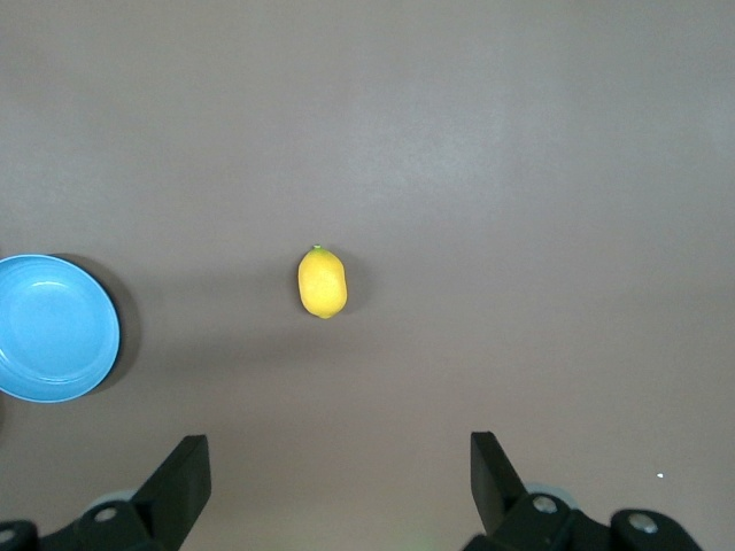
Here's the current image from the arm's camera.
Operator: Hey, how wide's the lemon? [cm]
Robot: 5.6 centimetres
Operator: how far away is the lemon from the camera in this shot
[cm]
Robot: 53.8 centimetres
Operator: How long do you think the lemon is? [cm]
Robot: 8.7 centimetres
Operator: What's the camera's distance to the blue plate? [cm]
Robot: 58.3 centimetres
